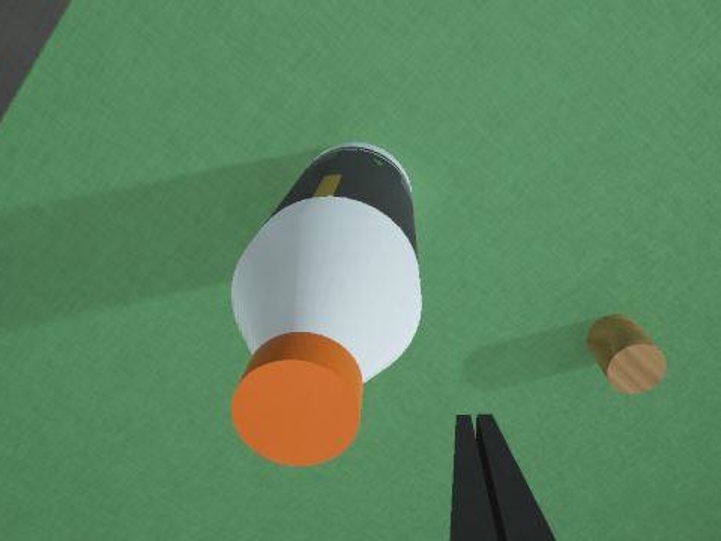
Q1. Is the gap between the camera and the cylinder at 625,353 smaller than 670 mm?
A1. Yep.

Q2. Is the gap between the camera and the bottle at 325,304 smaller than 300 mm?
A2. Yep.

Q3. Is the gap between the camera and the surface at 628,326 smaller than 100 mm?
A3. Nope.

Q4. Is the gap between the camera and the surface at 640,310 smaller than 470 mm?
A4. Yep.

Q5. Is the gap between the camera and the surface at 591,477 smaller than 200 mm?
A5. Nope.

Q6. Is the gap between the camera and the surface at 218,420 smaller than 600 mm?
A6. Yep.

